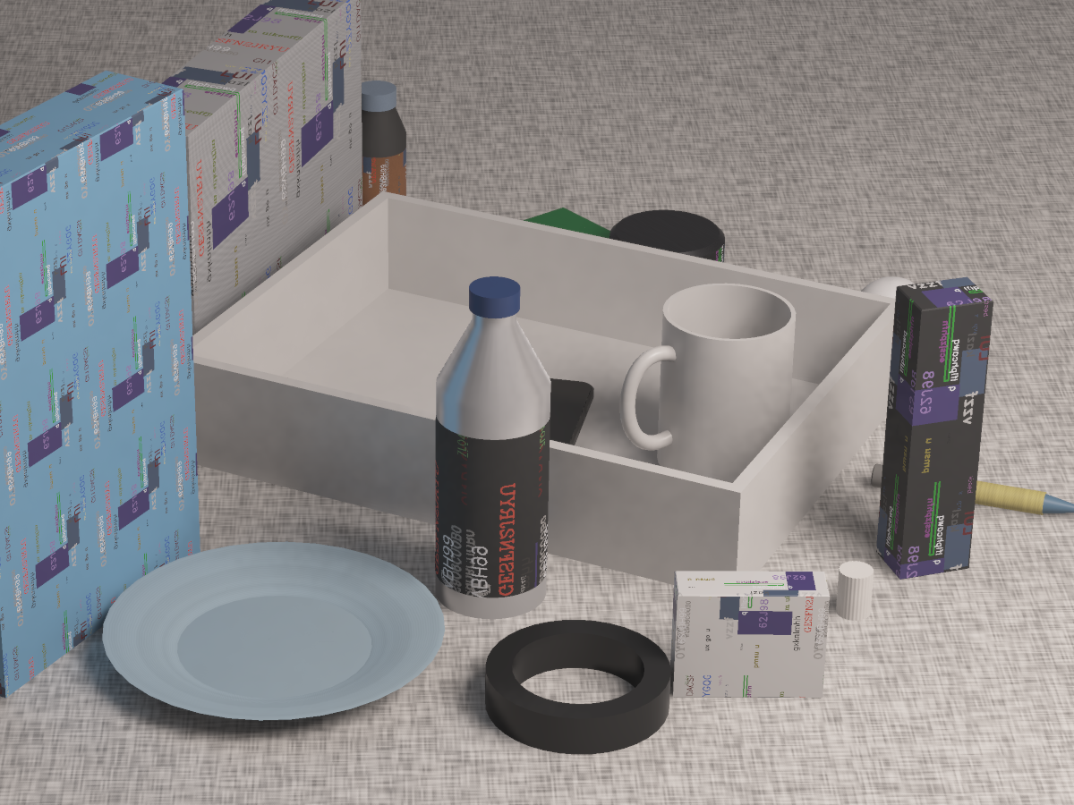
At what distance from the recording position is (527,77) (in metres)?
2.705

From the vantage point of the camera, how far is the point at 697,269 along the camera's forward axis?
2.201m

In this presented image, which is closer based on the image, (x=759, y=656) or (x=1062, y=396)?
(x=759, y=656)

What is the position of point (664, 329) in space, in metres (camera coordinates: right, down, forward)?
(0.082, -0.047, 2.044)

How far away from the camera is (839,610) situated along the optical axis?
192.6 centimetres

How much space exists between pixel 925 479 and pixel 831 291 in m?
0.257

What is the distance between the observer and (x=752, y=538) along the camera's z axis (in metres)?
1.948

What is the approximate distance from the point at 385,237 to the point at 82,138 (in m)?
0.549

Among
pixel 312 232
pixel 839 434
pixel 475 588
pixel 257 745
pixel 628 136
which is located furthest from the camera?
pixel 628 136

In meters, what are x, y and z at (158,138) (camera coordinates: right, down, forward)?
(-0.217, -0.152, 1.827)

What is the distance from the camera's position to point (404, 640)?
6.145 ft

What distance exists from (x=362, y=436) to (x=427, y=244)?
30.9cm

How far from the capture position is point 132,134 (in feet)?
5.917

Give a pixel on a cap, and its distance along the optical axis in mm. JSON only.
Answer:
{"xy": [855, 590], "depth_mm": 1914}

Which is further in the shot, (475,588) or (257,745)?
(475,588)

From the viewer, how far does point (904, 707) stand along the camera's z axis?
1.839 metres

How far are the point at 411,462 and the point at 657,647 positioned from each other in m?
0.242

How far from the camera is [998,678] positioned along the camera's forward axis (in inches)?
73.57
